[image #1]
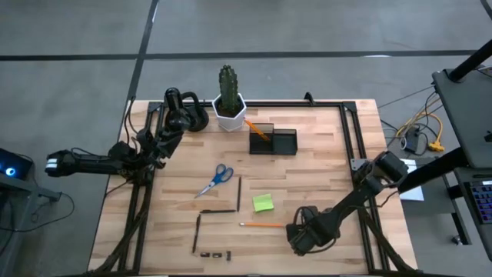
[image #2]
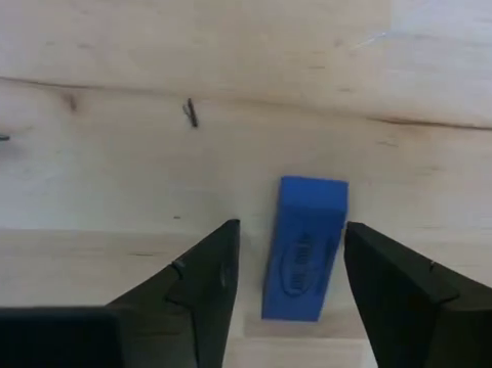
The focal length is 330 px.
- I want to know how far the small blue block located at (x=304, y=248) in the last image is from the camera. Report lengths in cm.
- ~10.7 centimetres
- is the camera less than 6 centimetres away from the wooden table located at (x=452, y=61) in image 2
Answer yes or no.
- No
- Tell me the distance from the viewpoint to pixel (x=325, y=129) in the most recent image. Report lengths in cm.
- ~9.7 centimetres
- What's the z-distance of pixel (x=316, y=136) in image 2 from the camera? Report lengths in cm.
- ~9.8 centimetres
